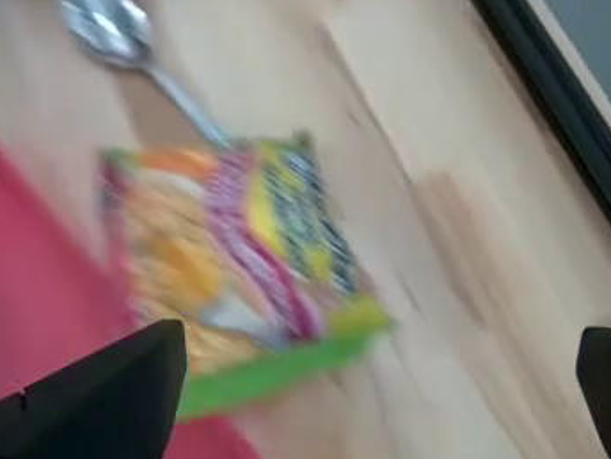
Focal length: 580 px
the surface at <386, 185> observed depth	0.331 m.
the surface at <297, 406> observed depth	0.291 m.
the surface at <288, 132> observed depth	0.338 m.
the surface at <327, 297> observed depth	0.244 m.
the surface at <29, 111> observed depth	0.336 m.
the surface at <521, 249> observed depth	0.322 m.
